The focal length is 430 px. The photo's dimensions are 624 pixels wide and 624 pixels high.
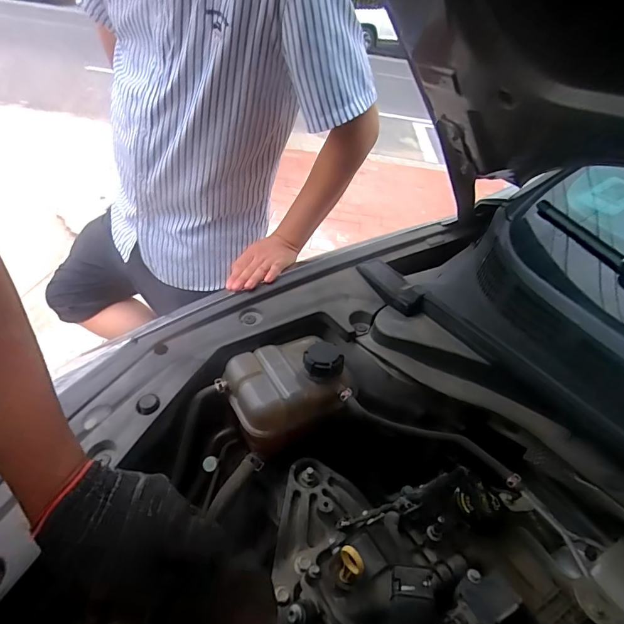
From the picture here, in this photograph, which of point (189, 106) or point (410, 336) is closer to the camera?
point (410, 336)

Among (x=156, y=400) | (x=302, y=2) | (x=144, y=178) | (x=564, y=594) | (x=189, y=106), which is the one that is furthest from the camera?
(x=144, y=178)

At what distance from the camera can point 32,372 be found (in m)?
0.334

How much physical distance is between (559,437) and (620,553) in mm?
147

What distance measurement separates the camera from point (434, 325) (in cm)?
65.2

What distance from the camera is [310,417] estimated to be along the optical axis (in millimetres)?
597

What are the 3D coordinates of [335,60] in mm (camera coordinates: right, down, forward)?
(35, -374, 644)

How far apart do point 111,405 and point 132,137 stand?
19.54 inches

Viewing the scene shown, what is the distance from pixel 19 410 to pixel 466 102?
0.600 m

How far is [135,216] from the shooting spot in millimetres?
908

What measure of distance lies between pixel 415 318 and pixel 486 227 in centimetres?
28.5

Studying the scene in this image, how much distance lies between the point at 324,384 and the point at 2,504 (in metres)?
0.393

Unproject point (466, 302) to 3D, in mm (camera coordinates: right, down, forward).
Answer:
(252, -15, 706)

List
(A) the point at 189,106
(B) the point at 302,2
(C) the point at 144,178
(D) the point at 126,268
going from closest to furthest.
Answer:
(B) the point at 302,2 → (A) the point at 189,106 → (C) the point at 144,178 → (D) the point at 126,268

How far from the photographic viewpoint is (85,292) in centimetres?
107.0

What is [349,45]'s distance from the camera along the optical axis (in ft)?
2.109

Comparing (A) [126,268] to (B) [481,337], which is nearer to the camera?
(B) [481,337]

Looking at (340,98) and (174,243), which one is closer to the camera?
(340,98)

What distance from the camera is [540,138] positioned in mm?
560

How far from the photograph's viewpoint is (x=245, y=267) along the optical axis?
743mm

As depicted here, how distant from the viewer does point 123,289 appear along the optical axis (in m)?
1.054

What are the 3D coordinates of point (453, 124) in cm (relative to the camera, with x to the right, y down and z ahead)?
(20.9, -27.7, 64.1)

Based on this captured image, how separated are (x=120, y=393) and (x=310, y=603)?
339 mm
